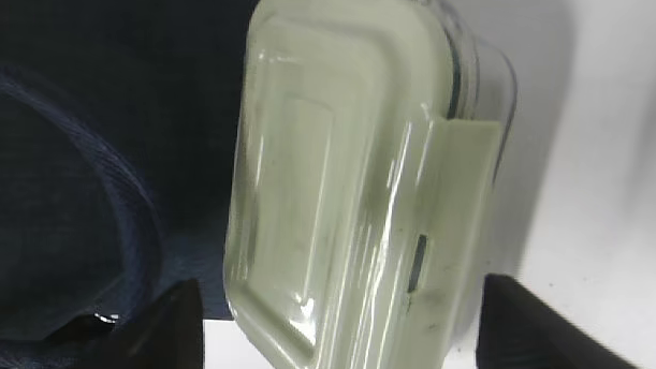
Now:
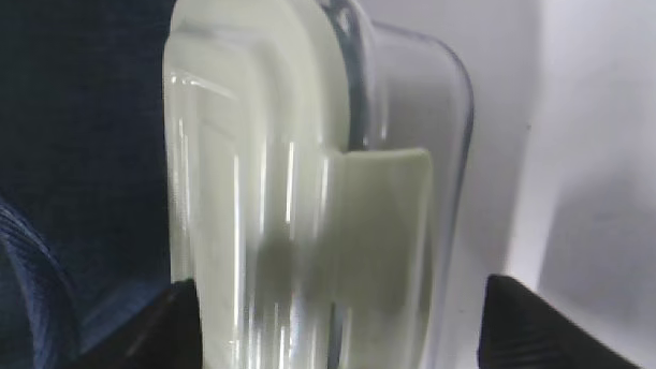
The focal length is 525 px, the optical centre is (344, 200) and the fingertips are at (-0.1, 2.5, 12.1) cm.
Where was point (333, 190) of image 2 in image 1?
[435, 147]
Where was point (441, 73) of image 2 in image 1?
[494, 71]
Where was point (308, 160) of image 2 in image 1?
[416, 124]
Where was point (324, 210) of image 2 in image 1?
[426, 163]
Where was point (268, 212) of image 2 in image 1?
[372, 165]
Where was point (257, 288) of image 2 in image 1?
[349, 227]
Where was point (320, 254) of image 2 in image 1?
[419, 197]
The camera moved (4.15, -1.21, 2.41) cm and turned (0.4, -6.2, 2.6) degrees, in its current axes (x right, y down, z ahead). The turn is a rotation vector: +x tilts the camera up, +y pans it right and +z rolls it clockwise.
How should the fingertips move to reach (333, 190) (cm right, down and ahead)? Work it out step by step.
In image 1: (435, 147)
Lens distortion: small
With the camera's turn undone = (435, 147) rotated by (-0.4, 6.2, -2.6) degrees = (492, 144)
Shift in x = 492 - 333 = 159 px
Pixels from centre = 492 - 344 = 148 px
Depth = (focal length * move right - pixels from centre * move ahead) / shift = (525 * 4.15 - 148 * 2.41) / 159 = (2178.75 - 356.68) / 159 = 1822.07 / 159 = 11.5 cm
Right of the camera = (x - centre x) * depth / focal length = (333 - 344) * 11.5 / 525 = -0.2 cm
Down from the camera = (y - centre y) * depth / focal length = (190 - 200) * 11.5 / 525 = -0.2 cm
From the fingertips = (right, down, depth) - fingertips = (-0.2, -0.2, 11.5) - (-0.1, 2.5, 12.1) = (-0.1, -2.7, -0.6) cm
Between the fingers? no
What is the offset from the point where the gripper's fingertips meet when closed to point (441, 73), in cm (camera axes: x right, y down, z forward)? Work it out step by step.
In image 1: (494, 71)
Lens distortion: small
With the camera's turn undone = (494, 71) rotated by (-0.4, 6.2, -2.6) degrees = (551, 62)
Shift in x = 551 - 441 = 110 px
Pixels from centre = 551 - 344 = 207 px
Depth = (focal length * move right - pixels from centre * move ahead) / shift = (525 * 4.15 - 207 * 2.41) / 110 = (2178.75 - 498.87) / 110 = 1679.88 / 110 = 15.3 cm
Right of the camera = (x - centre x) * depth / focal length = (441 - 344) * 15.3 / 525 = 2.8 cm
Down from the camera = (y - centre y) * depth / focal length = (73 - 200) * 15.3 / 525 = -3.7 cm
From the fingertips = (right, down, depth) - fingertips = (2.8, -3.7, 15.3) - (-0.1, 2.5, 12.1) = (2.9, -6.2, 3.2) cm
Between the fingers? no
